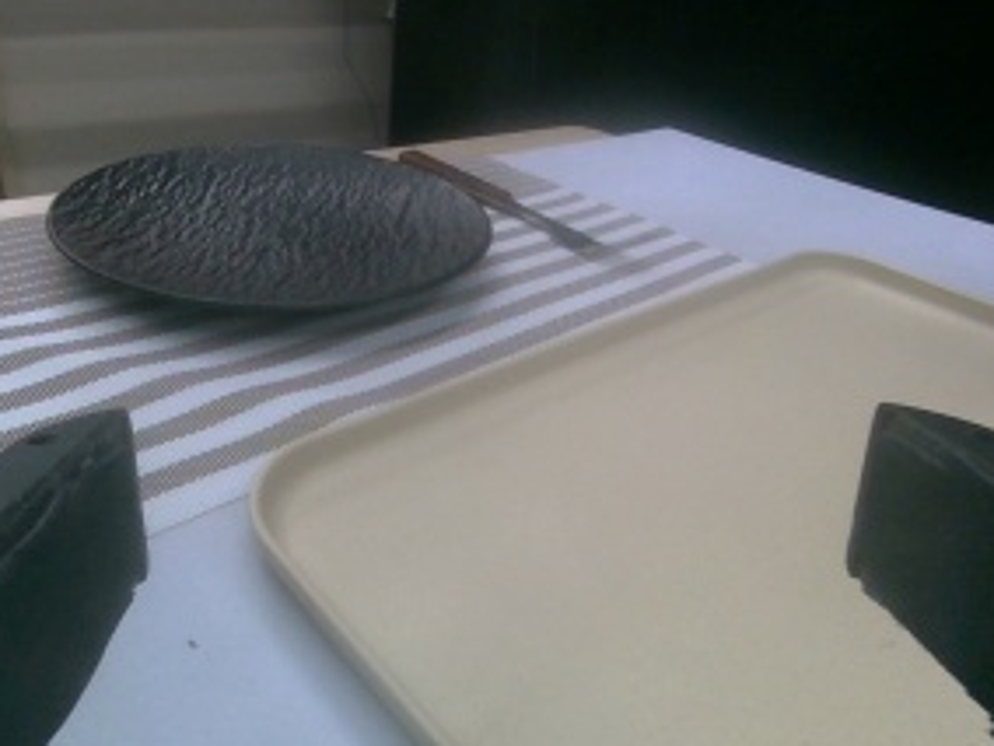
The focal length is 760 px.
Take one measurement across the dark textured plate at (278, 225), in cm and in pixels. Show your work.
Real size ~ 20.3 cm
Opposite edges: (50, 227), (488, 227)
Size in pixels = 488 - 50 = 438 px
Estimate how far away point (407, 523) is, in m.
0.22
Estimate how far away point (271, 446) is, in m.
0.25
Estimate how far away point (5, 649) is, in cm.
6.2
